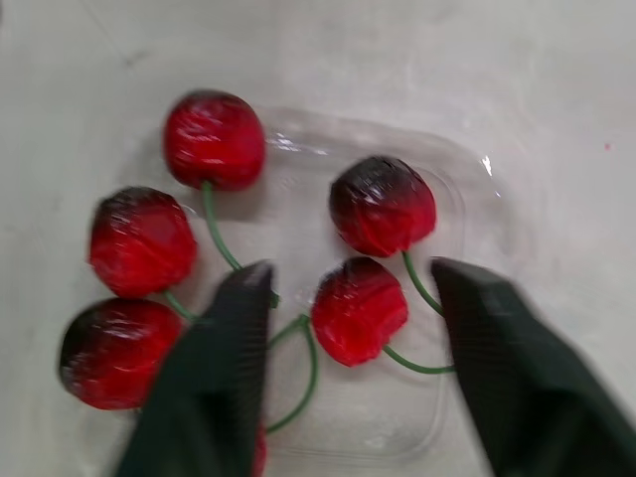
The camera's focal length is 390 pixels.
(1) If this photo were mirrored horizontally, would the stem near column 422, row 370 appear to the left or right of the red cherry near column 142, row 252?
Solution: Left.
(2) If a robot sorting these two by position mixed up its rule and ordered them right-to-left instead of left-to-right, which comes first, the stem near column 422, row 370 or the red cherry near column 142, row 252?
Solution: The stem.
